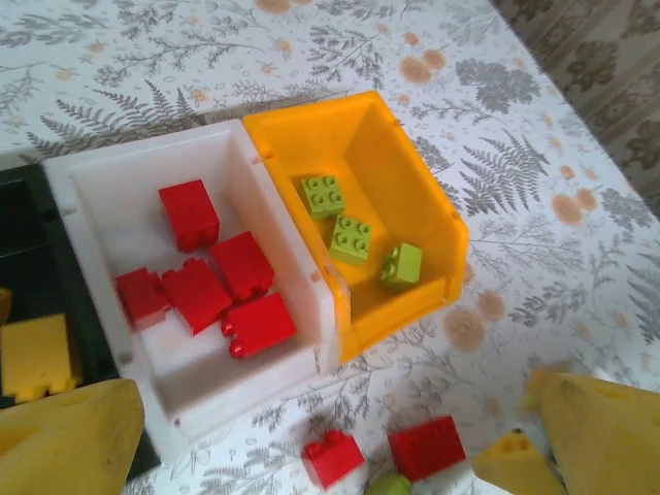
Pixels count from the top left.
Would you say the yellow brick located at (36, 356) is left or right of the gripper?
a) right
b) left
b) left
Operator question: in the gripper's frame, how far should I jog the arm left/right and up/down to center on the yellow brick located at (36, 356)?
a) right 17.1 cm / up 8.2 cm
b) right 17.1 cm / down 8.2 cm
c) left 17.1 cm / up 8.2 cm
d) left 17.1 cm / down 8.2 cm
d) left 17.1 cm / down 8.2 cm
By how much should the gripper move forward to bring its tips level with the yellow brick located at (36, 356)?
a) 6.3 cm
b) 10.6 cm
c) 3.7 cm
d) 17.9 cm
b) 10.6 cm
